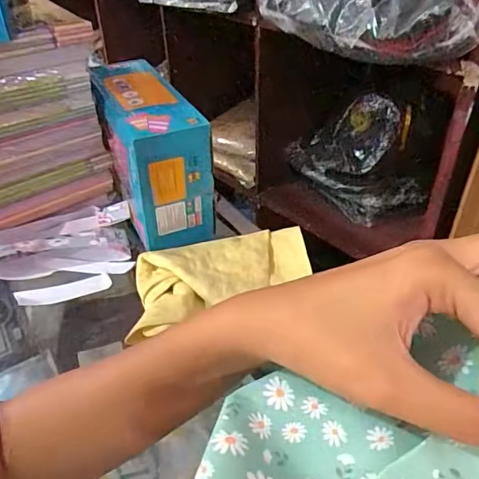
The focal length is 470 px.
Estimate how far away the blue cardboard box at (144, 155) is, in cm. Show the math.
Endpoints: (136, 59), (194, 243)
Physical size ≈ 23.3 cm
Size in the image = √((194 - 136)² + (243 - 59)²) = 193 px
Distance = focal length × physical size / size in the image = 470 × 23.3 / 193 = 56.7 cm
